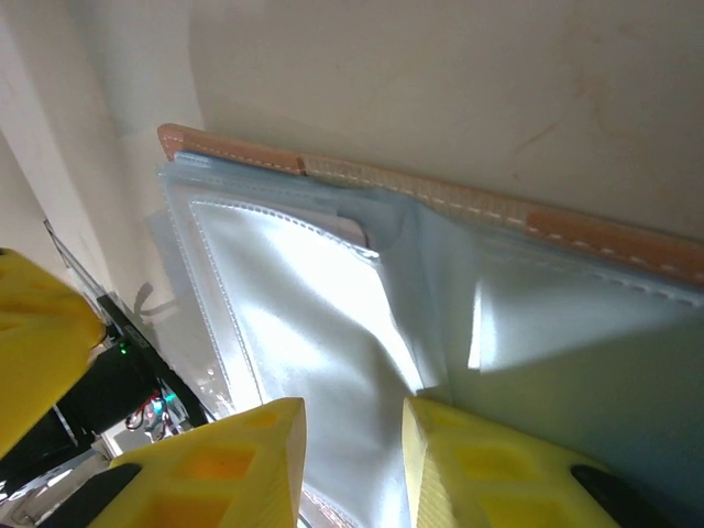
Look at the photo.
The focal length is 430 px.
Depth to the point at (463, 363), please.
=> 0.074 metres
What's the front-to-back distance from the point at (472, 136) to the point at (410, 382), relative to the camera?
=> 0.027 metres
The point at (556, 155) or the point at (305, 201): which one is nearer the camera?
=> The point at (556, 155)
Estimate the distance between the camera and the point at (399, 193).
=> 0.071 metres
how far away is the point at (572, 380) from the camera in this shot
=> 0.062 metres
how far between the point at (572, 380) and the point at (305, 201)
=> 0.053 metres
What is the distance between the point at (463, 363) and the point at (472, 136), measured point to point?
=> 0.038 metres
